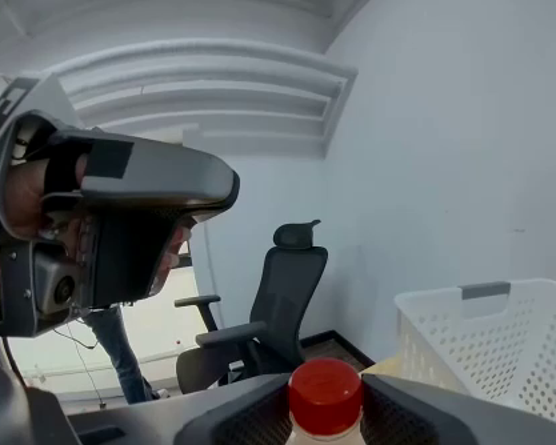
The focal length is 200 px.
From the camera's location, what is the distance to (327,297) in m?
1.574

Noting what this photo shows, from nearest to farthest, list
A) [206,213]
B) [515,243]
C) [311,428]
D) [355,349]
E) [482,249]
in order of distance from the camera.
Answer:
[311,428] → [206,213] → [515,243] → [482,249] → [355,349]

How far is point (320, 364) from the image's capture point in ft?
0.268

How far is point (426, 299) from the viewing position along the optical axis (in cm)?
15.7

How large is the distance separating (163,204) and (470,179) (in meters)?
0.846

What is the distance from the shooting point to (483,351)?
131 mm

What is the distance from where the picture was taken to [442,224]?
0.641m

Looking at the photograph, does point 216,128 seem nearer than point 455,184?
No

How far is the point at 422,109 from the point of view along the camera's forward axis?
2.345 feet

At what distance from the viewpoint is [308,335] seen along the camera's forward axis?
1.567 metres

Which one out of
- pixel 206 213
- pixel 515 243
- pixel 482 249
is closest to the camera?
pixel 206 213

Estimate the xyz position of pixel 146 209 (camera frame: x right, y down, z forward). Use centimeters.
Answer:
(-6.9, -0.9, 10.4)

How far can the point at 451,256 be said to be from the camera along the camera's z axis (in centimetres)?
59.0

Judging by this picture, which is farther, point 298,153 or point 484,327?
point 298,153

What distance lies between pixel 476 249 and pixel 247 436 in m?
0.824

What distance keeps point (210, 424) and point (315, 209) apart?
155.8cm

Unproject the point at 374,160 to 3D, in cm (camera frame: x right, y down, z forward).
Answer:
(50.1, -36.1, 103.6)

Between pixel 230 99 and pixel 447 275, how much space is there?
1.693 m

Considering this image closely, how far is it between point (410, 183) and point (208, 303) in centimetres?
116.8

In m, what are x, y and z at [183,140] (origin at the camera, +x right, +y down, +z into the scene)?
(-0.631, -0.552, 1.360)

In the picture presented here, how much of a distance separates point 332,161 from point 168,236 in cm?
149.2

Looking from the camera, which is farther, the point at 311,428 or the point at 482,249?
the point at 482,249

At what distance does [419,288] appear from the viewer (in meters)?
0.732
